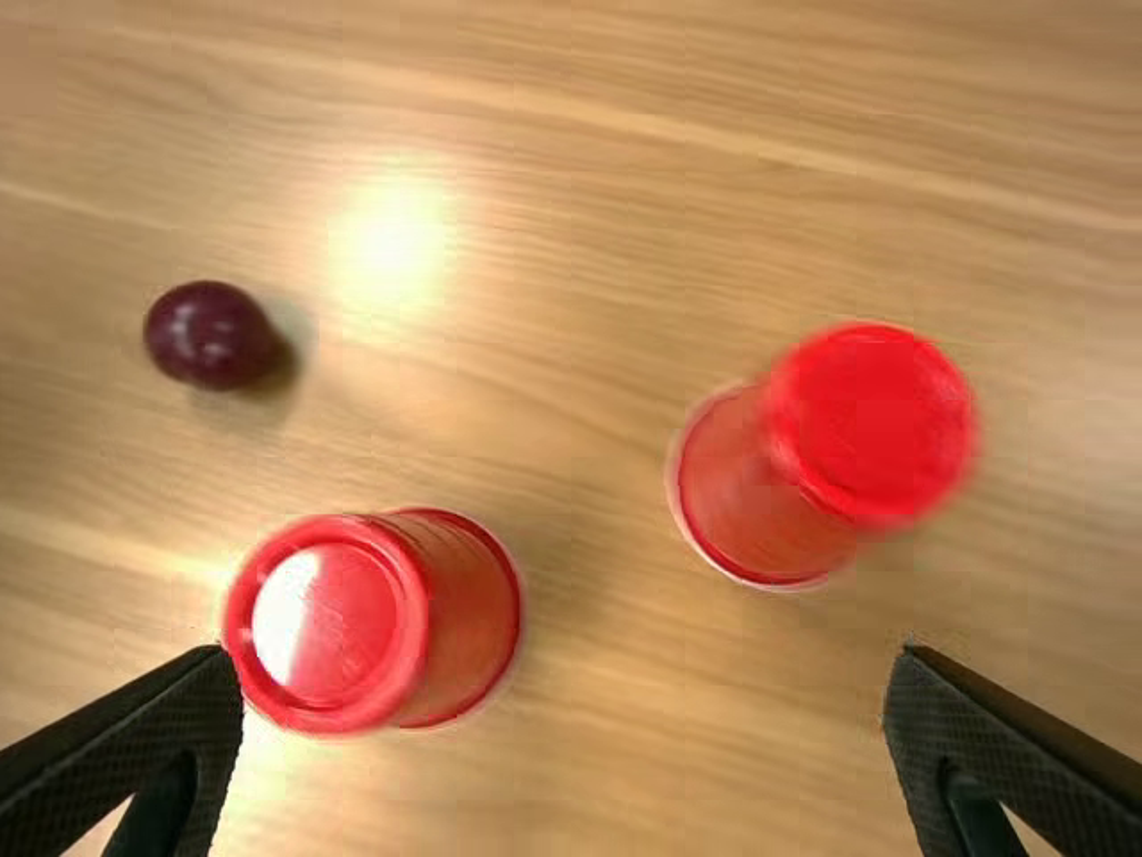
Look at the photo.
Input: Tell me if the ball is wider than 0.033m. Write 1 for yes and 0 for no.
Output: 1
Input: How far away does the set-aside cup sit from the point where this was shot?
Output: around 0.198m
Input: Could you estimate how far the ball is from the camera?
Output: around 0.301m
